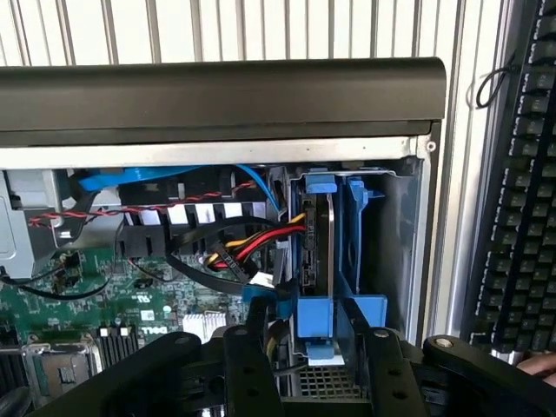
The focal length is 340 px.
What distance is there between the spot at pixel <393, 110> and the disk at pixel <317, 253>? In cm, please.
8.9 cm

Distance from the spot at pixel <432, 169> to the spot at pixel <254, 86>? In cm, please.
9.9 cm

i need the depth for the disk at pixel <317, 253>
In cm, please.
20.4 cm

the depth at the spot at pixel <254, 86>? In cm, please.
16.1 cm

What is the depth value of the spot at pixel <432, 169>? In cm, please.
17.5 cm

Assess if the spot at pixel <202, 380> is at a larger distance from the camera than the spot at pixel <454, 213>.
no

